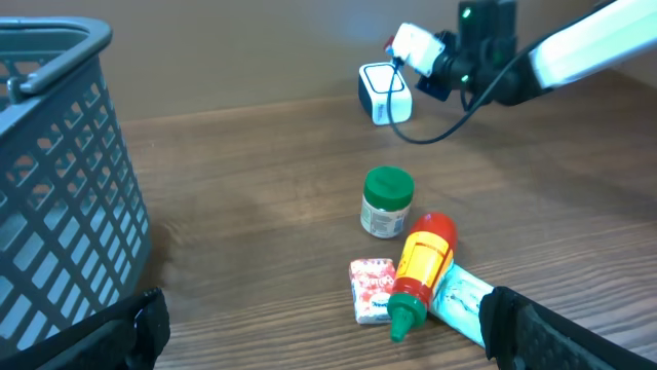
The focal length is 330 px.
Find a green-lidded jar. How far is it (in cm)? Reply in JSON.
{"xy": [388, 189], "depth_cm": 43.9}
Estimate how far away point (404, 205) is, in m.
0.438
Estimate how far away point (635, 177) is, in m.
0.584
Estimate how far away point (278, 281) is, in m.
0.429
